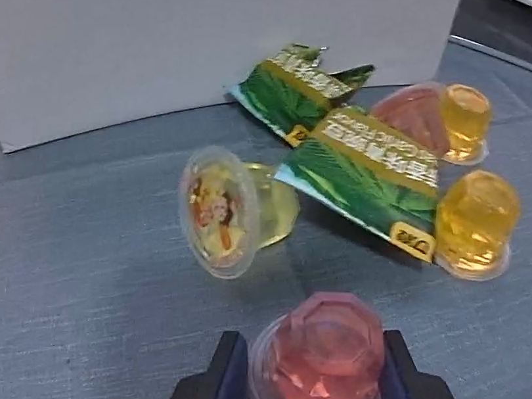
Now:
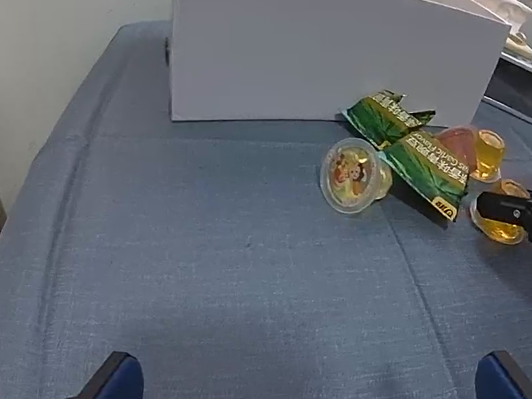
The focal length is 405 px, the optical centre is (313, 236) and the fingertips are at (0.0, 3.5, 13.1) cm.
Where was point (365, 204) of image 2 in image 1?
[246, 262]
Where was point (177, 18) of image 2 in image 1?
out of view
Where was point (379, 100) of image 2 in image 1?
[282, 62]
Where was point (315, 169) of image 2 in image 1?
[177, 201]
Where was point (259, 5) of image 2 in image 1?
out of view
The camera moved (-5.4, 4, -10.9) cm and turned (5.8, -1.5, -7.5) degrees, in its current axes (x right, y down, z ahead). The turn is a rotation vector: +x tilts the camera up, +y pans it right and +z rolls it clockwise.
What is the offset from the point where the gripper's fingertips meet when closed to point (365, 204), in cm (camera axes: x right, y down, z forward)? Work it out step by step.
In image 1: (246, 262)
Lens distortion: small
Corrected for the turn = (246, 262) rotated by (-5.8, 1.5, 7.5) degrees = (251, 295)
Shift in x = 251 - 365 = -114 px
Pixels from centre = 251 - 313 = -62 px
Depth = (focal length * move right - pixels from centre * move ahead) / shift = (405 * (-5.4) - (-62) * (-10.9)) / (-114) = (-2187 - 675.8) / (-114) = -2862.8 / (-114) = 25.1 cm
Right of the camera = (x - centre x) * depth / focal length = (365 - 313) * 25.1 / 405 = 3.2 cm
Down from the camera = (y - centre y) * depth / focal length = (204 - 236) * 25.1 / 405 = -2.0 cm
Offset = (right, down, depth) - fingertips = (3.2, -2.0, 25.1) - (0.0, 3.5, 13.1) = (3.2, -5.5, 12.0) cm
Between the fingers? no
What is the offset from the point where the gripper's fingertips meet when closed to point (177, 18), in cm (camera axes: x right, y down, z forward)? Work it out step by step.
In image 1: out of view, so can't triangulate
Depth by eye ~ 23.7 cm
Right of the camera ~ -9.3 cm
Down from the camera ~ -14.9 cm
Offset = (right, down, depth) - fingertips = (-9.3, -14.9, 23.7) - (0.0, 3.5, 13.1) = (-9.3, -18.4, 10.6) cm
Between the fingers? no
